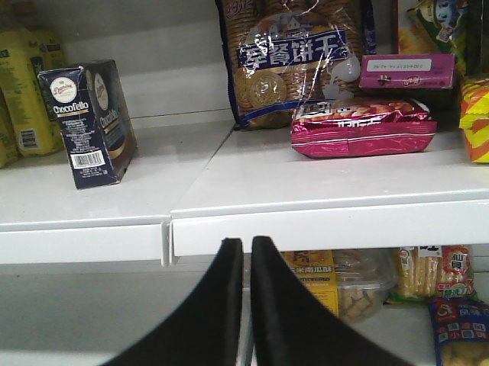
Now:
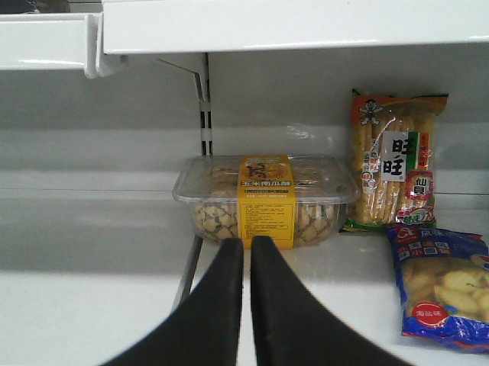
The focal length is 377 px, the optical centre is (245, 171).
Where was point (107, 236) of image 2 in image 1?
hidden
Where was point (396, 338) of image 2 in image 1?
out of view
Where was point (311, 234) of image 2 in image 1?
[355, 312]
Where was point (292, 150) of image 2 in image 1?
hidden
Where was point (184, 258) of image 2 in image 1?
[242, 336]
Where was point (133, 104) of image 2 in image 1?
hidden
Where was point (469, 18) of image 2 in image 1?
[447, 228]
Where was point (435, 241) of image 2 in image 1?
[472, 322]
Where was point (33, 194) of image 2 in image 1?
[110, 269]
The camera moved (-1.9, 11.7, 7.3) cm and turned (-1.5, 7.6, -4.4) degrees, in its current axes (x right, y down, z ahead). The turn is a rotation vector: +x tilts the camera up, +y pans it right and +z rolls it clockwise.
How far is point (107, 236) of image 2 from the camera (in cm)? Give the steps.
In image 1: hidden, so can't triangulate
Depth ≈ 56.0 cm
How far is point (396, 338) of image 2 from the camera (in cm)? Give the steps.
In image 1: out of view, so can't triangulate
Depth ≈ 37.0 cm
